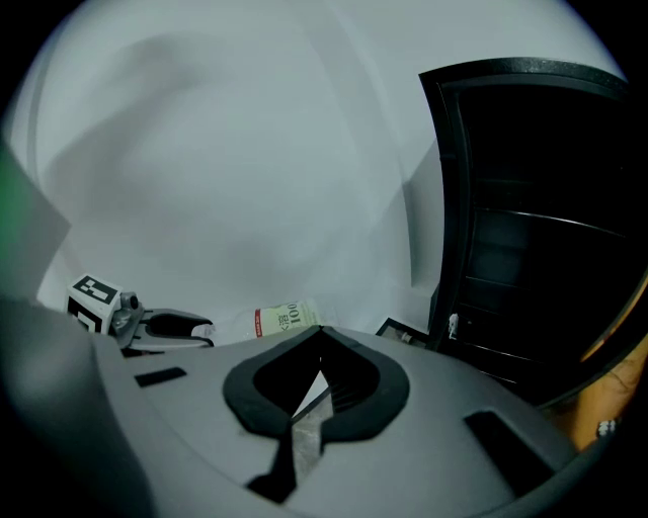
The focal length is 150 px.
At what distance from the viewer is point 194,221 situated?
0.866 feet

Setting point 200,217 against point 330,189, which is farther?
point 330,189

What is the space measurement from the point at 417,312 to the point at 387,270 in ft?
0.891

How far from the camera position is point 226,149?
27.2 cm

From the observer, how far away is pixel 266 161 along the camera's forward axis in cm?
33.7

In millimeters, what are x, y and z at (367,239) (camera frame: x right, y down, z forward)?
(177, -61, 616)

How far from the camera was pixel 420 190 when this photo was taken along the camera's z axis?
0.471 metres

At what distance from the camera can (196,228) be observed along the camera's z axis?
26.9 cm

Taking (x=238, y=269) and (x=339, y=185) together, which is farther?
(x=339, y=185)

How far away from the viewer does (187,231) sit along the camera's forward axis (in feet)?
0.844

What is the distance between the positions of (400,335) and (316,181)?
0.949 metres

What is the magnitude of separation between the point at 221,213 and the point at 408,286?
0.770 m

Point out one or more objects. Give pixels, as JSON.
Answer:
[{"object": "bottle", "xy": [285, 318]}]

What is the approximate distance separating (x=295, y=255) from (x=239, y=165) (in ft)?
0.900

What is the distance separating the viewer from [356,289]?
24.81 inches

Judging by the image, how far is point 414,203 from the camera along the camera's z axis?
0.515 meters

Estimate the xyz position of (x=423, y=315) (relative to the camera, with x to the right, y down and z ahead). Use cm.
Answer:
(49.5, 30.5, 65.2)

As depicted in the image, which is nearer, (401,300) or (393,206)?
(393,206)
